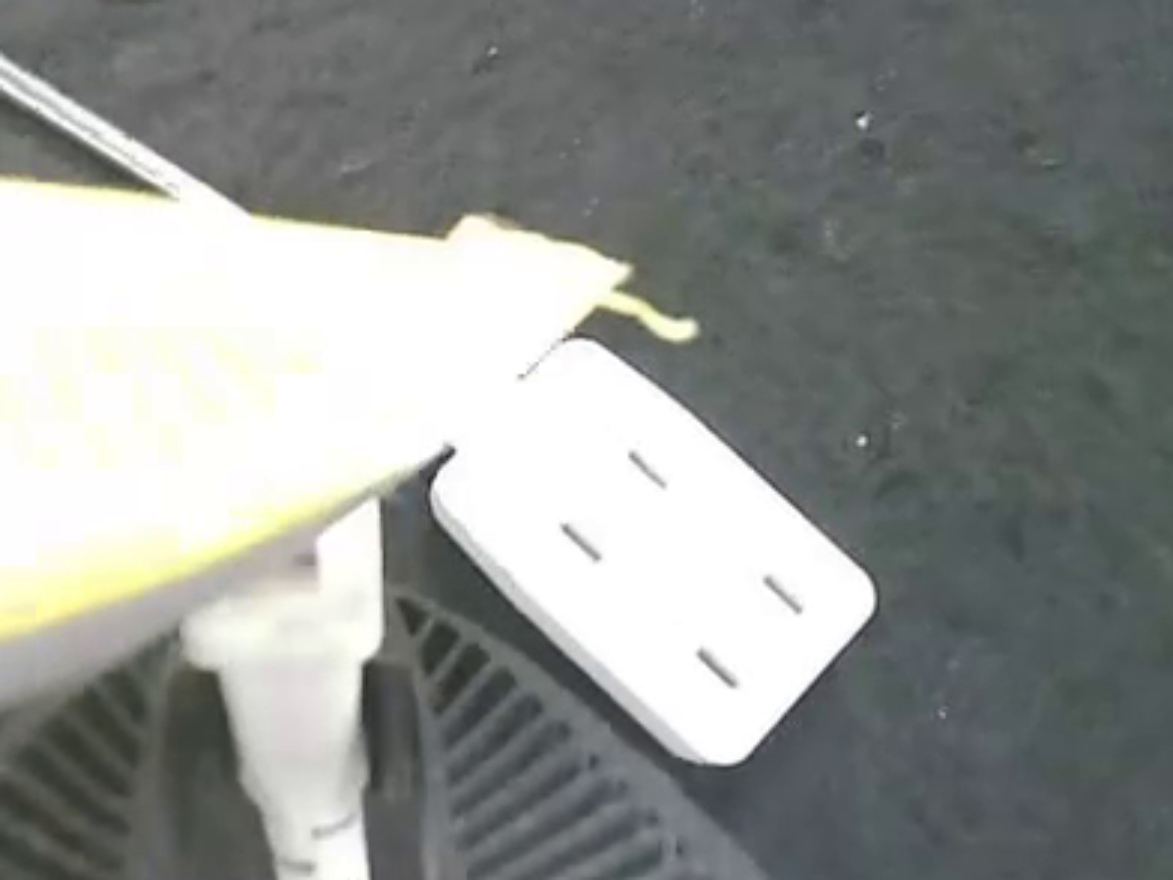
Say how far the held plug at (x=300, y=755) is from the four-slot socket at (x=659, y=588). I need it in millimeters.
58 millimeters
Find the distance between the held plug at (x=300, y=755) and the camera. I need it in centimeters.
11.4 centimeters
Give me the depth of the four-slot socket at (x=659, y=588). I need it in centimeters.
15.6 centimeters
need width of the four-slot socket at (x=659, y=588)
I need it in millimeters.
31 millimeters
